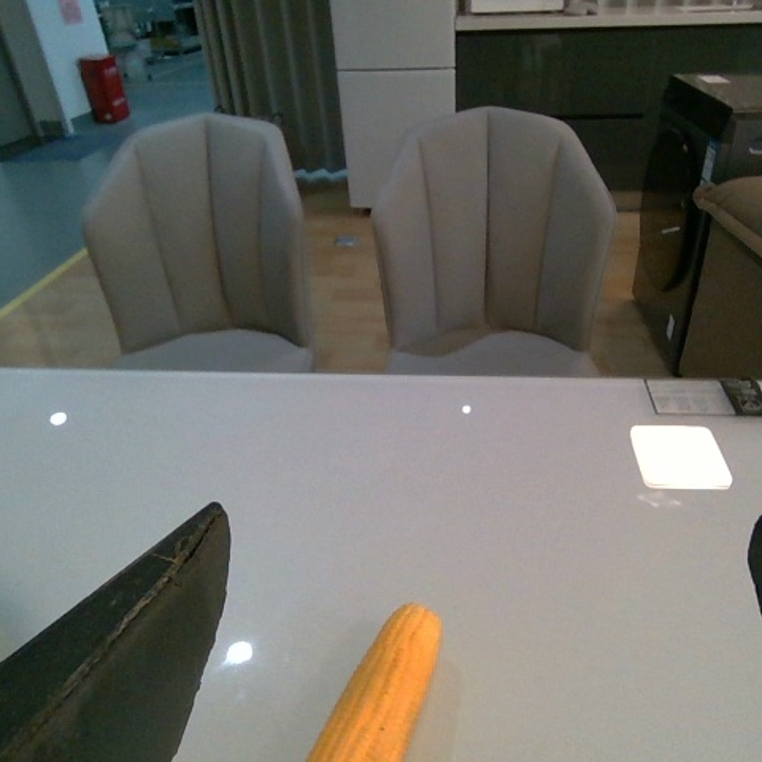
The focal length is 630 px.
[request] Check the distance from my fingertips to the corn near <380, 686>. Answer in inches.
[reply] 13.0 in
